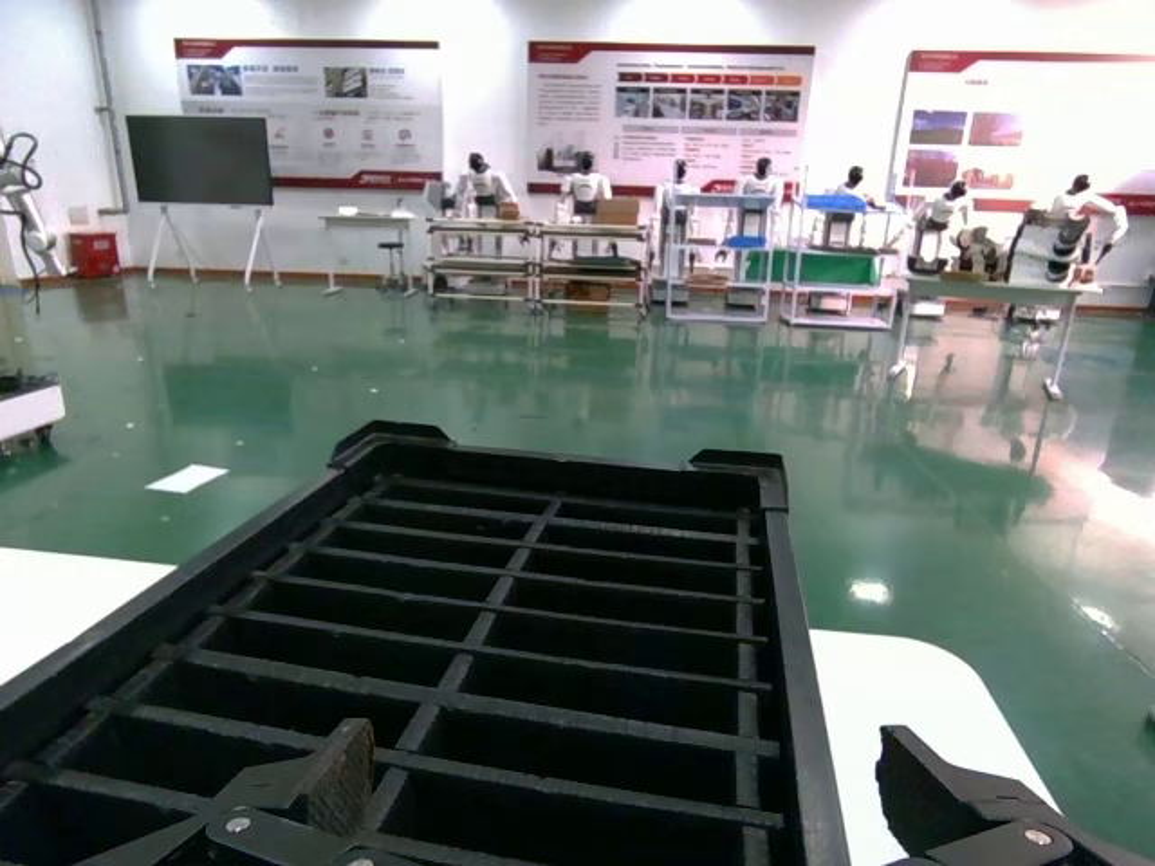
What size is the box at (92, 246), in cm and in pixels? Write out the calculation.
True size ≈ 41.8 cm
Opposite edges: (91, 231), (96, 276)
Apparent size = √((96 − 91)² + (276 − 231)²) = 45 px
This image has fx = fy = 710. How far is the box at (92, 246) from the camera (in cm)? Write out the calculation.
Distance from the camera = focal length × true size ÷ apparent size = 710 × 41.8 ÷ 45 = 659.5 cm
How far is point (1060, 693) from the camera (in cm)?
169.4
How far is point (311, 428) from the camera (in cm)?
325.8
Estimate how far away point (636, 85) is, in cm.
604.2
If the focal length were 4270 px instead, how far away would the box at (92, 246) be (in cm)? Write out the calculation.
Distance from the camera = focal length × true size ÷ apparent size = 4270 × 41.8 ÷ 45 = 3966.4 cm
